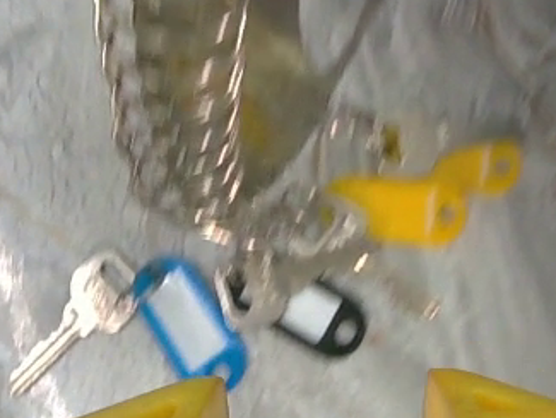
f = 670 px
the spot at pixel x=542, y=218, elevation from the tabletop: 0.0 in
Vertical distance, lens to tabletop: 8.7 in
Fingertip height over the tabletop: 4.7 in
